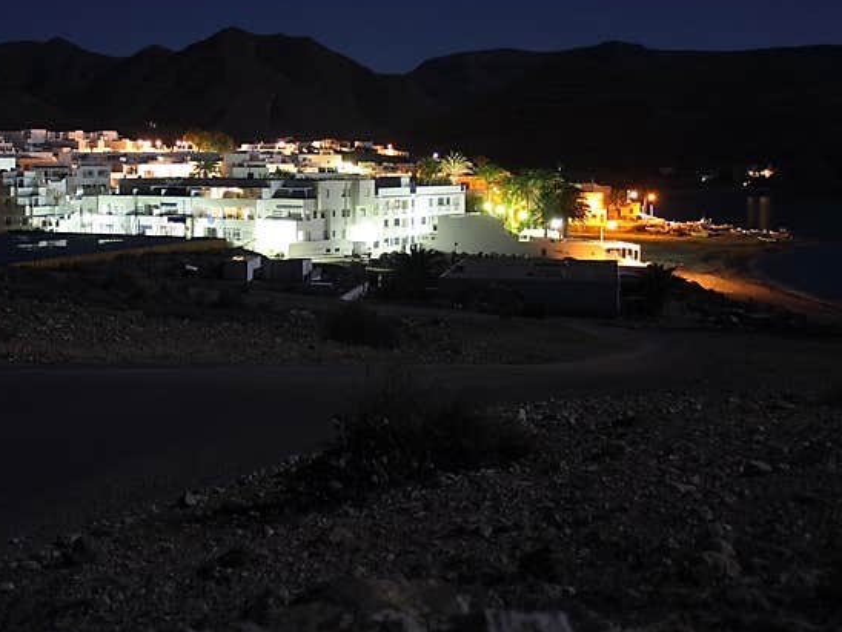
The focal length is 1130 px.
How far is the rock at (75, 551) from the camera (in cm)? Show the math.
Edges: (54, 551), (96, 551)
True span: about 24.4 cm
Span in pixels = 96 - 54 = 42 px
Depth = focal length * true span / span in pixels = 1130 * 24.4 / 42 = 656.5 cm
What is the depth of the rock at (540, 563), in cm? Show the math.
Edges: (517, 563), (558, 563)
True span: about 20.6 cm
Span in pixels = 558 - 517 = 41 px
Depth = focal length * true span / span in pixels = 1130 * 20.6 / 41 = 567.8 cm
